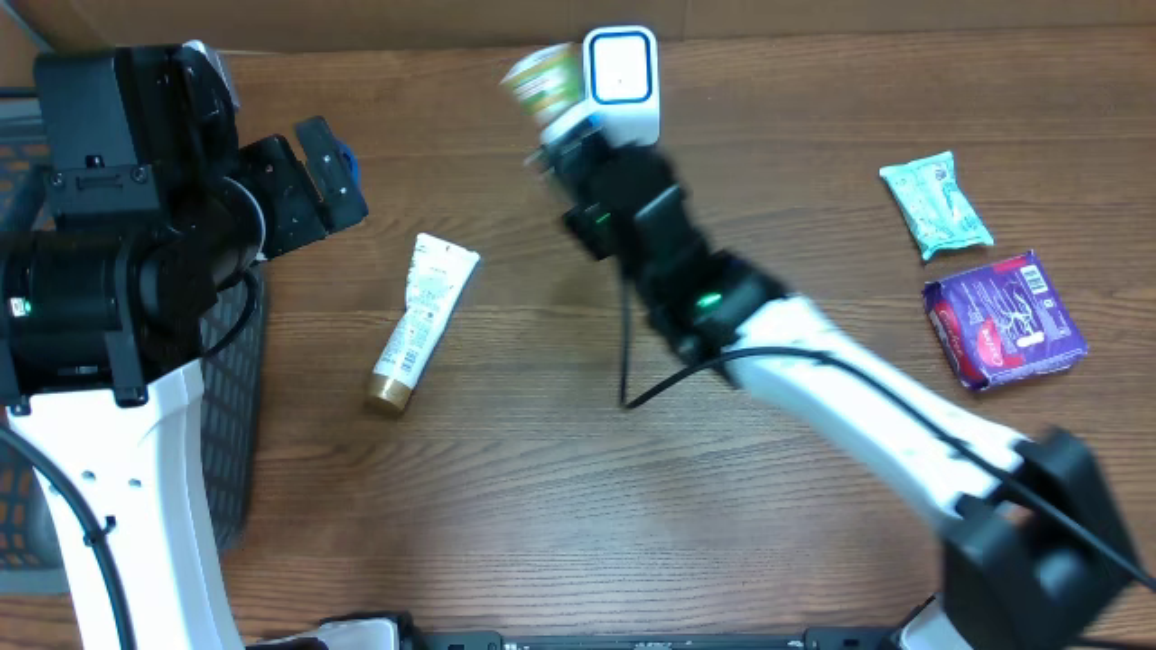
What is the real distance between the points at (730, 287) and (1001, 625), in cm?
25.9
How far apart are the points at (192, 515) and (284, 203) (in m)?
0.200
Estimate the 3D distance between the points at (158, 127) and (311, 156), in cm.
13.4
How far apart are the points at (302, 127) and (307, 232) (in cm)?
6.5
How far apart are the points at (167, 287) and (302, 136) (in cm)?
19.7
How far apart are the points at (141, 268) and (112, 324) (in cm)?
2.5
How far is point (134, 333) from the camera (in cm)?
32.5
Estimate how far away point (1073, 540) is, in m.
0.452
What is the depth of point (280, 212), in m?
0.495
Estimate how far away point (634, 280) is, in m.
0.626
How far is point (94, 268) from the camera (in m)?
0.324
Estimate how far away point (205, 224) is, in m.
0.409
